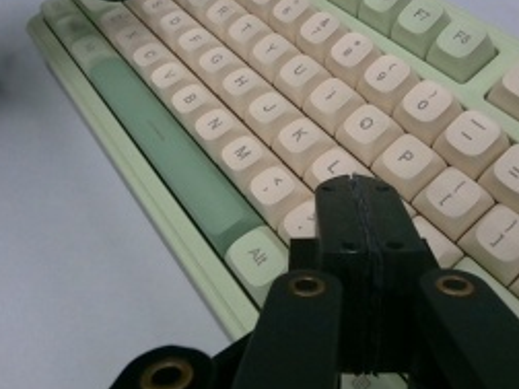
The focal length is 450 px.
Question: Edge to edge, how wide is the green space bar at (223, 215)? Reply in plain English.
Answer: Around 0.7 inches across.

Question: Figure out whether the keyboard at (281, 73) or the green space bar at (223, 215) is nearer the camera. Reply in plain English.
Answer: It's the green space bar.

